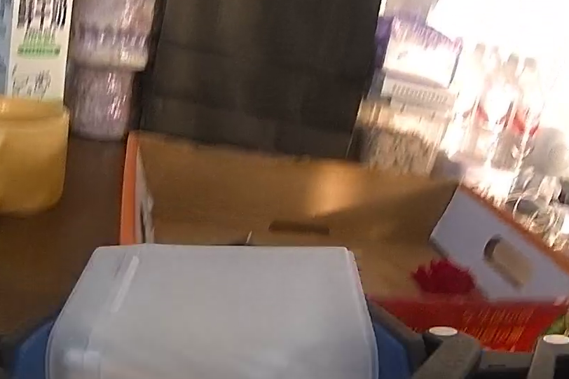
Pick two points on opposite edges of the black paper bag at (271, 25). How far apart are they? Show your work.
Physical span ≈ 25.4 cm
Endpoints: (166, 2), (373, 48)
Span in the image = √((373 - 166)² + (48 - 2)²) = 212 px
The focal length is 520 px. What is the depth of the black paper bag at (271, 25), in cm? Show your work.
Distance = focal length × physical span / span in the image = 520 × 25.4 / 212 = 62.3 cm
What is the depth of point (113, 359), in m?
0.109
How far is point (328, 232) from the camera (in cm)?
48.7
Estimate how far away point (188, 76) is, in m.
0.624
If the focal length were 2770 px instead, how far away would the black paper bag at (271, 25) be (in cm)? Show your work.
Distance = focal length × physical span / span in the image = 2770 × 25.4 / 212 = 331.9 cm
